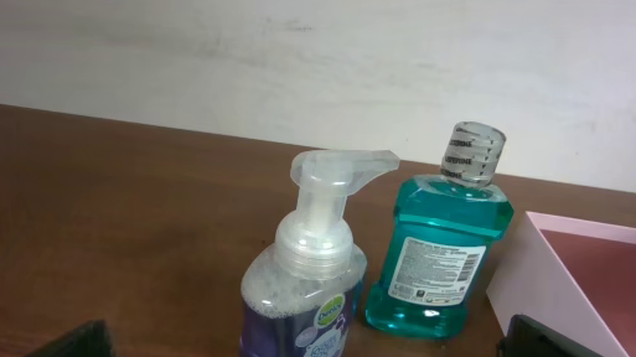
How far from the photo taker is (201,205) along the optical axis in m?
0.446

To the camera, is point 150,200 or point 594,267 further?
point 150,200

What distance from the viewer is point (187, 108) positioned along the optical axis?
1.990 feet

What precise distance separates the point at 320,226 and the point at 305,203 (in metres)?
0.013

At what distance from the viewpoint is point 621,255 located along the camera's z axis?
0.349 m

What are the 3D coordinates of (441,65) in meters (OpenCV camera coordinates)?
(0.171, -0.156, 0.565)

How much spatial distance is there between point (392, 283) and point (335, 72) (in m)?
0.360

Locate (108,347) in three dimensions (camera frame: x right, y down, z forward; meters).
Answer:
(-0.049, 0.040, 0.091)

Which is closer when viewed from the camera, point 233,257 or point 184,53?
point 233,257

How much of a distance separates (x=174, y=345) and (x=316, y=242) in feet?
0.520

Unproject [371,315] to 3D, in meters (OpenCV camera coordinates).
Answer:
(0.042, 0.110, 0.317)

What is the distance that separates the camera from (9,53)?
1.897 feet

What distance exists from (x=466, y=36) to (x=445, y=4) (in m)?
0.052

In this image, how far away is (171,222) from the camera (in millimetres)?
410

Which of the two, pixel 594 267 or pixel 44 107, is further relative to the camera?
pixel 44 107

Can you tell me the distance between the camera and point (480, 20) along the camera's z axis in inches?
21.14

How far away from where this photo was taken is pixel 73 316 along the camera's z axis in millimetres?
289

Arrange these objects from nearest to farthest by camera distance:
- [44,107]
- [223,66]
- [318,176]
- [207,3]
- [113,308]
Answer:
1. [318,176]
2. [113,308]
3. [207,3]
4. [223,66]
5. [44,107]

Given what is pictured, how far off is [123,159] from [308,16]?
0.997ft

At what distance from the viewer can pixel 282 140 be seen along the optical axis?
0.626m

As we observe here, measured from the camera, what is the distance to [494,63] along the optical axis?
0.562 metres

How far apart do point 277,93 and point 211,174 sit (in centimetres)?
16.0

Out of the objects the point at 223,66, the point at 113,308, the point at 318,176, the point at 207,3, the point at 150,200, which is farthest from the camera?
the point at 223,66
